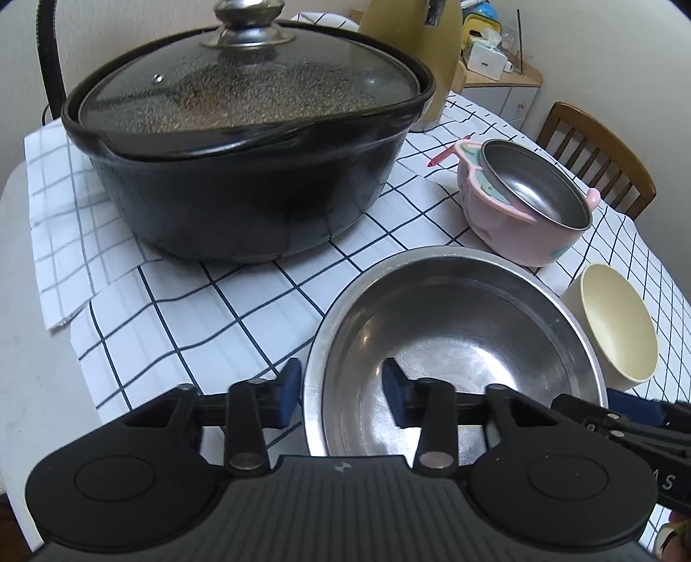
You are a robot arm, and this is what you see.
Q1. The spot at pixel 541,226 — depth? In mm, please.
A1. about 210 mm

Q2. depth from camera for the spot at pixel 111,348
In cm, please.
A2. about 17 cm

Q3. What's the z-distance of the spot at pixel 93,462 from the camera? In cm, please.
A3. about 5 cm

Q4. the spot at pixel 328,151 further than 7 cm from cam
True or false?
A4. true

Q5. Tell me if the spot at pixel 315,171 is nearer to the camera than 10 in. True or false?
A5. true

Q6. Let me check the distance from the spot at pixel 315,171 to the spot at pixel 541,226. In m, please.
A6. about 0.18 m

